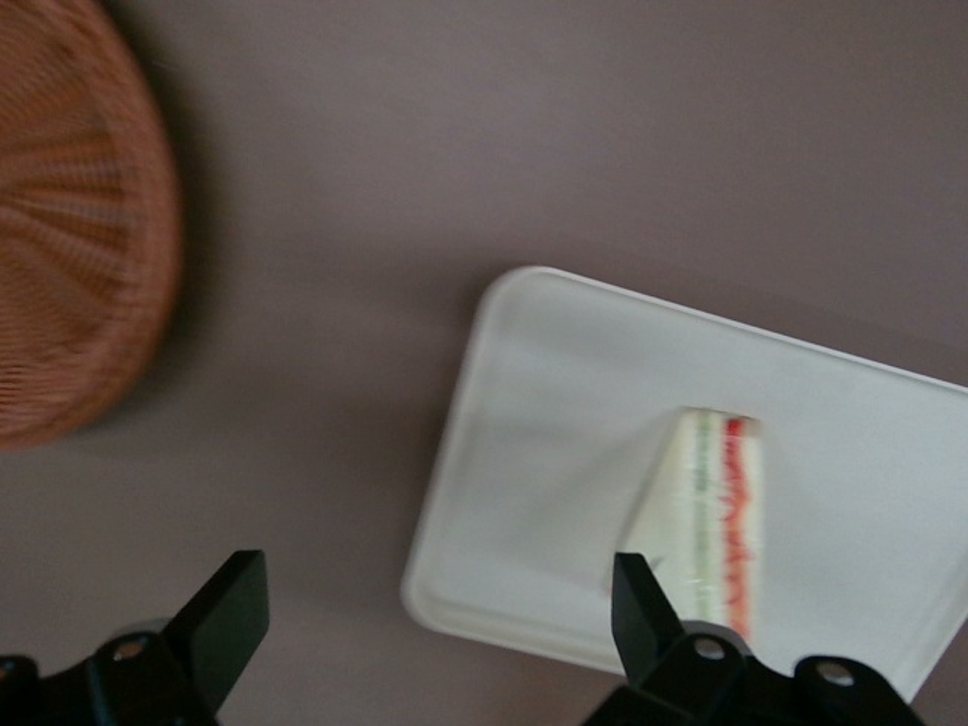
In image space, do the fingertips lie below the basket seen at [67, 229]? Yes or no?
Yes.
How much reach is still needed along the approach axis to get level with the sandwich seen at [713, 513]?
To be level with the sandwich seen at [713, 513], the gripper must still advance 15.5 centimeters.
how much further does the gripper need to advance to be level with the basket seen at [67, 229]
The approach-axis offset between the TCP and the basket seen at [67, 229] is 18.7 centimeters.
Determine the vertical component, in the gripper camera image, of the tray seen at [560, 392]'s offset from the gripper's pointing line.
In tool coordinates, the vertical delta from the gripper's pointing axis to the tray seen at [560, 392] is 0.5 centimeters up.
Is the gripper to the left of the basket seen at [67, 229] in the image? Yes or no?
no
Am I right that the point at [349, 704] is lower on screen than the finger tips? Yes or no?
Yes.
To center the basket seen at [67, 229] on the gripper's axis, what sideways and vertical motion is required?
In gripper coordinates, pointing the fingers straight at the basket seen at [67, 229] calls for a shift of 22.5 centimeters left and 10.3 centimeters up.
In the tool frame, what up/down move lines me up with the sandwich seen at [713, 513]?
The up/down offset of the sandwich seen at [713, 513] from the tool axis, in the end effector's frame, is 5.4 centimeters down.
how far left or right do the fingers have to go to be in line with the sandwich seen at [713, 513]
The sideways correction needed to align the end effector with the sandwich seen at [713, 513] is 13.9 centimeters right.
